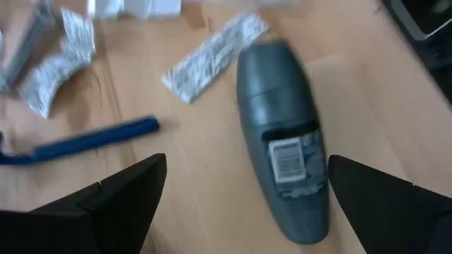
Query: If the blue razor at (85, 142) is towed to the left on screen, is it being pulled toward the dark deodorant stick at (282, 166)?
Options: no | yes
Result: no
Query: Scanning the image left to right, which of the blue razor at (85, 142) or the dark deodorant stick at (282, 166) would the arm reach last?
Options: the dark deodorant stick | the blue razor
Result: the dark deodorant stick
